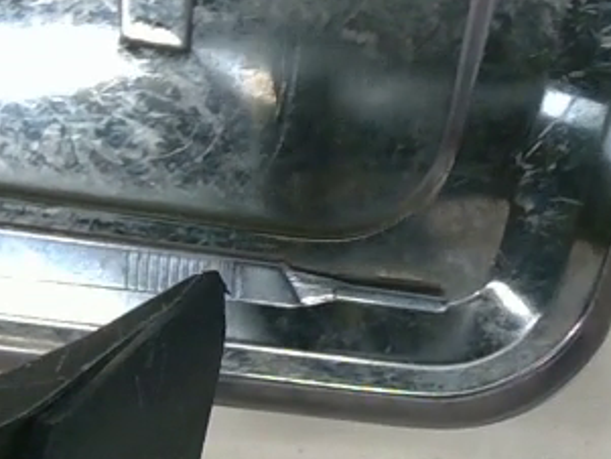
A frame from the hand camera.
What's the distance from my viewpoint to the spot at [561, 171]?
Estimated at 14.9 cm.
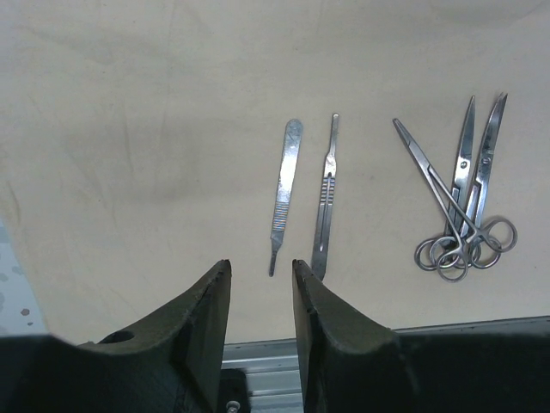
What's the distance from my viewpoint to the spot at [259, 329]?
Estimated at 29.5 cm.
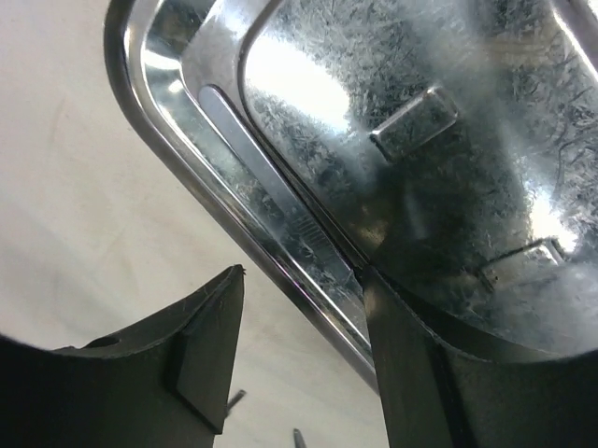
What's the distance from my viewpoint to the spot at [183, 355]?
Estimated at 7.5 cm.
